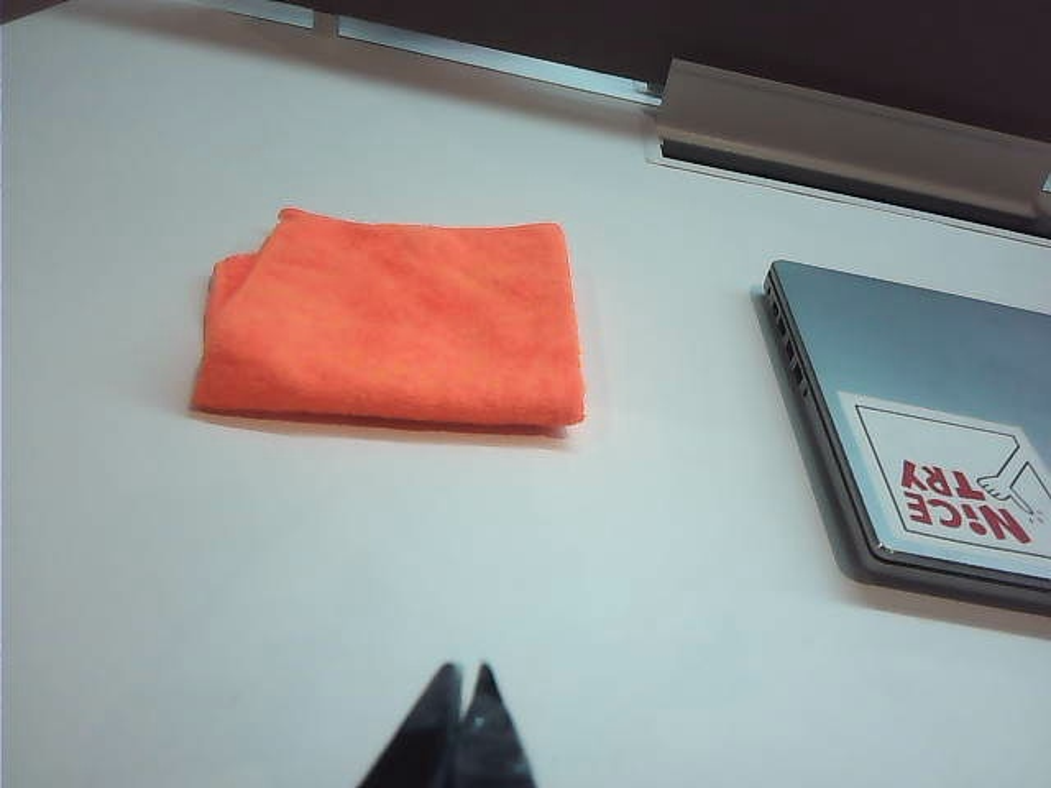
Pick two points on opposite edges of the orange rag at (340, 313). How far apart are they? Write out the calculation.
True span: about 16.4 cm
Endpoints: (207, 307), (574, 326)
Span in the image = sqrt((574 - 207)^2 + (326 - 307)^2) = 367 px
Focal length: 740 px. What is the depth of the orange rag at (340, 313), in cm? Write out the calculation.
Distance from the camera = focal length * true span / span in the image = 740 * 16.4 / 367 = 33.1 cm
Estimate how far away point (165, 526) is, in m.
0.247
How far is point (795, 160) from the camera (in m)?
0.691
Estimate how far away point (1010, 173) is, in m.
0.697
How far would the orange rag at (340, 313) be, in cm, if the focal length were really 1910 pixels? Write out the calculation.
Distance from the camera = focal length * true span / span in the image = 1910 * 16.4 / 367 = 85.4 cm
